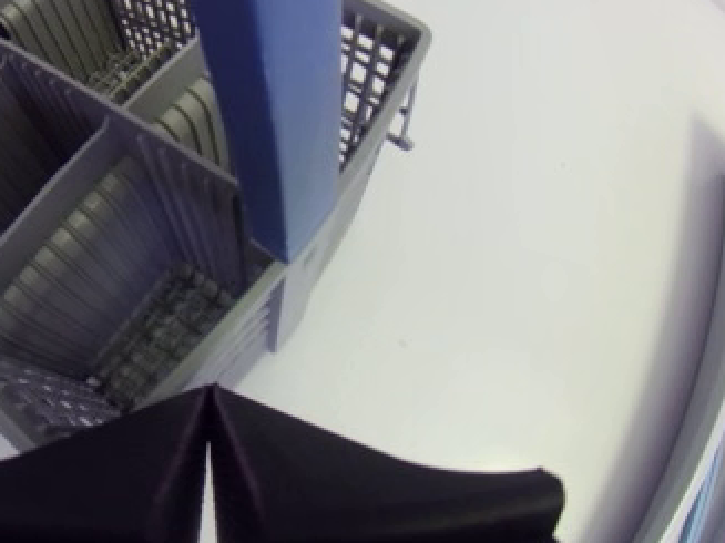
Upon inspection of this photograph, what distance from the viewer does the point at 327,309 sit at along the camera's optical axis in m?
0.224

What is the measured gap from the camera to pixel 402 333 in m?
0.227

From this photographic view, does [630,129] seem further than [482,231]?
Yes

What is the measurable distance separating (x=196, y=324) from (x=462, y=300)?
123mm

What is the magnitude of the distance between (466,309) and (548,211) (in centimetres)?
7.8

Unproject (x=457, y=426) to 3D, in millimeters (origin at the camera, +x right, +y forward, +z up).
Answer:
(46, 218, -68)

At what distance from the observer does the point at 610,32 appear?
335 mm

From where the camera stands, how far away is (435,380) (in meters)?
0.223

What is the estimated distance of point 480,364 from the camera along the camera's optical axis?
0.229 metres

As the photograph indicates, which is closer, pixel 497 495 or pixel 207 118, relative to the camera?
pixel 497 495

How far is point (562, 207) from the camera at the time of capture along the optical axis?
26.6cm

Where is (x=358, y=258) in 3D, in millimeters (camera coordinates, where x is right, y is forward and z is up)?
(-2, 235, 6)

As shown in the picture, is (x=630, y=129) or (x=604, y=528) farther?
(x=630, y=129)

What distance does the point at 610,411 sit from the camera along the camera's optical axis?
235mm

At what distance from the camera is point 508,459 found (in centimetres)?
21.8

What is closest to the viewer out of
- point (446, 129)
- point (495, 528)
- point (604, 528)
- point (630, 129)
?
point (495, 528)

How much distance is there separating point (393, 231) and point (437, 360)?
0.210ft

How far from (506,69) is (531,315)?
0.154 metres

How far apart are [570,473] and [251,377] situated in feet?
0.536

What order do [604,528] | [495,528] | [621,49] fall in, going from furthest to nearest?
1. [621,49]
2. [604,528]
3. [495,528]

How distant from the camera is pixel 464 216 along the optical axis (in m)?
0.253

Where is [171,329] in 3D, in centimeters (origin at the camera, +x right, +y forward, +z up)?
(-7.5, 18.9, -2.3)

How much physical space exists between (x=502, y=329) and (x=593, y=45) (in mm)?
236
